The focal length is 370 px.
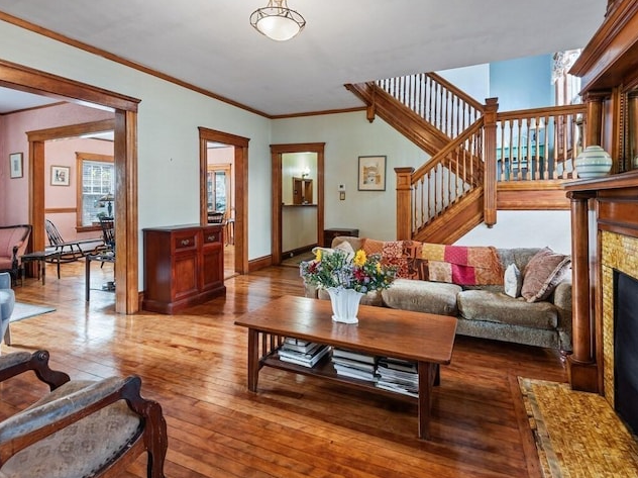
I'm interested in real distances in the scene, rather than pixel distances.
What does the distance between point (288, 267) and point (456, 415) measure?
5.02 meters

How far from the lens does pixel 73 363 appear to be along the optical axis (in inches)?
111

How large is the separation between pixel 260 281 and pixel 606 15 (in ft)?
16.0

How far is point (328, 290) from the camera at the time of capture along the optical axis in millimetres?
2305

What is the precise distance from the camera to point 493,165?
13.9 feet

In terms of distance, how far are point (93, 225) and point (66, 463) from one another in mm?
8515

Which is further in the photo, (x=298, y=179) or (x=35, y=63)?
(x=298, y=179)

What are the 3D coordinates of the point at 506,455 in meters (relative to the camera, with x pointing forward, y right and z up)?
(1.81, 0.92, -1.07)

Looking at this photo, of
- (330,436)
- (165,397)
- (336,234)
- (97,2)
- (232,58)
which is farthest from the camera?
(336,234)

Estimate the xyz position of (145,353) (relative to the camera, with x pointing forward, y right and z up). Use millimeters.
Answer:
(3046, -1427, -941)

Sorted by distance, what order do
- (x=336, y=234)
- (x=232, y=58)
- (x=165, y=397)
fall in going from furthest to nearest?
(x=336, y=234)
(x=232, y=58)
(x=165, y=397)

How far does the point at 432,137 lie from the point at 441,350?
182 inches

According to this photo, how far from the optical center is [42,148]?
597 cm

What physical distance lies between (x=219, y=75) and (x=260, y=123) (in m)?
2.09

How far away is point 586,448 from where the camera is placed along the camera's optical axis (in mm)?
1825

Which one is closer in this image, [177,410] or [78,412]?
[78,412]

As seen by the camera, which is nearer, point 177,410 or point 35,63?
point 177,410

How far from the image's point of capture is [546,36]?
3540 millimetres

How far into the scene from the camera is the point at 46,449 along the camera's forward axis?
3.83 feet

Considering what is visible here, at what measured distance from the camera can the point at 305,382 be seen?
256 cm

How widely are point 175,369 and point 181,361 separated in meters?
0.15

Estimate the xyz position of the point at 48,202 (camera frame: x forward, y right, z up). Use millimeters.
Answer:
(7514, -5491, 741)

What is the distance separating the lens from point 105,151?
8413 mm
